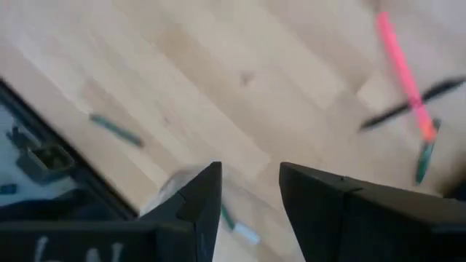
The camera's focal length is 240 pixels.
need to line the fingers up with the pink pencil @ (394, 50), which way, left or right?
right
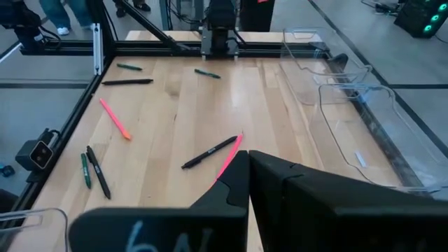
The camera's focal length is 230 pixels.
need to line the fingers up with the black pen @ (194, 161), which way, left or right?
left
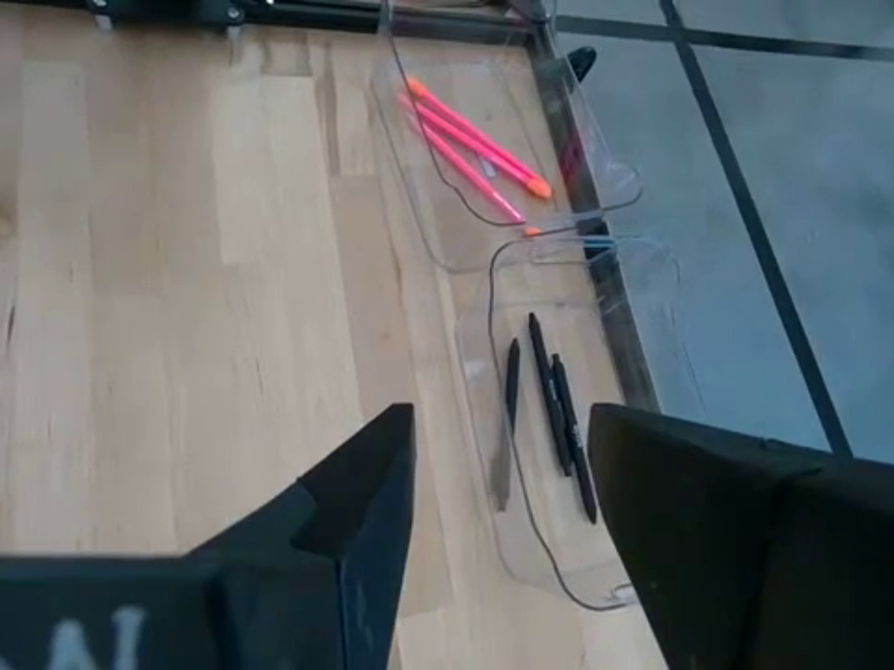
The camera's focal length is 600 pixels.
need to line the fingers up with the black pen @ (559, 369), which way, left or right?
right
